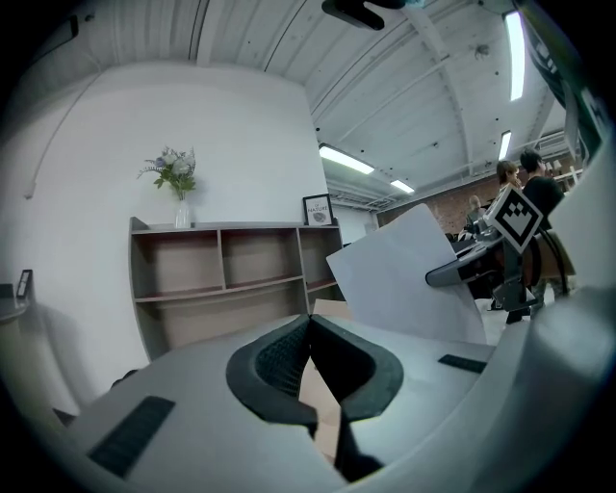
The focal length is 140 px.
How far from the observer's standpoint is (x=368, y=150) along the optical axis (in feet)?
8.423

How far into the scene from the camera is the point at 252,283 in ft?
1.828

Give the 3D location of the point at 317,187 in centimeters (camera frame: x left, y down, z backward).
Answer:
(-5.2, -39.2, -94.5)

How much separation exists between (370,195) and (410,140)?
95.13 inches

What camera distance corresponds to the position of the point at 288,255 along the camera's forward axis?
72.5cm

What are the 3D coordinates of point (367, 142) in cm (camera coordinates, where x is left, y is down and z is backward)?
(-110.2, -195.2, -234.0)

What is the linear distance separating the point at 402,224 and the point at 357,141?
9.446ft

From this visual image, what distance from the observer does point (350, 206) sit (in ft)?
17.404

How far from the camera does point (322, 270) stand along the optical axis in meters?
0.854

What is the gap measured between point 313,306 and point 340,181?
3.614 metres

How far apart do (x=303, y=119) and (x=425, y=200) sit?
5.918m

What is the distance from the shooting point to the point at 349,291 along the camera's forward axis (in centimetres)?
27.0

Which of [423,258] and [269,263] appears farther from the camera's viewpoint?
[269,263]

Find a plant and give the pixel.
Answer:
(174,172)

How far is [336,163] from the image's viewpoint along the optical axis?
9.382ft

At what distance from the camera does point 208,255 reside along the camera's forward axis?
543 millimetres

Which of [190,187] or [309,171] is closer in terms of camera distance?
[190,187]

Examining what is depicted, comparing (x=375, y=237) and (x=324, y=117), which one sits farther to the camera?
(x=324, y=117)
